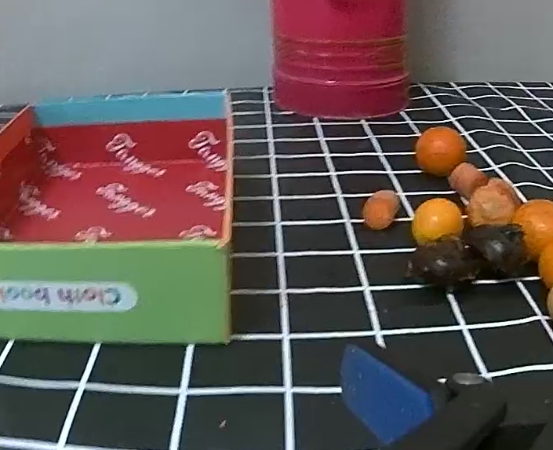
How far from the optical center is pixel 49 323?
26.0cm

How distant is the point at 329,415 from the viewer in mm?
234

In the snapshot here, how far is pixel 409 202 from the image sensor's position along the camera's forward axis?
407mm

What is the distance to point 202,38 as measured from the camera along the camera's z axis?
0.656 metres

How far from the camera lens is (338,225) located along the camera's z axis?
378mm

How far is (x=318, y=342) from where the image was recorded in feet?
0.907

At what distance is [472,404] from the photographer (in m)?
0.089

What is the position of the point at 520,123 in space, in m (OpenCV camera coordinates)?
(0.251, -0.098, 0.552)

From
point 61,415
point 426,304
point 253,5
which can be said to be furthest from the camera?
point 253,5

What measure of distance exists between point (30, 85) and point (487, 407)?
0.698 metres

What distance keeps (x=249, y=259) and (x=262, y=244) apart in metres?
0.018

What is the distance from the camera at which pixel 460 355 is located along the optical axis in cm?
26.5

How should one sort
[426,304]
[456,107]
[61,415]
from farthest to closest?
[456,107] → [426,304] → [61,415]

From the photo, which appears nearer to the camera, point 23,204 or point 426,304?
point 426,304

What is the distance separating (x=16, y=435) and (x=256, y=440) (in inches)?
3.89

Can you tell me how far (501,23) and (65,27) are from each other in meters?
0.537

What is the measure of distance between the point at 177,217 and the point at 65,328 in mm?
136

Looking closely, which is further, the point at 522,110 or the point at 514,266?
the point at 522,110

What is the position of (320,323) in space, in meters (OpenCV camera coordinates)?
(0.023, 0.049, 0.289)

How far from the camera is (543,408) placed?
3.55 inches

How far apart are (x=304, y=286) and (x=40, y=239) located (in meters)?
0.171

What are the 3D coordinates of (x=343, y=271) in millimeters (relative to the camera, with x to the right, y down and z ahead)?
(38, 26, 331)

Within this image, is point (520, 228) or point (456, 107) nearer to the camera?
point (520, 228)
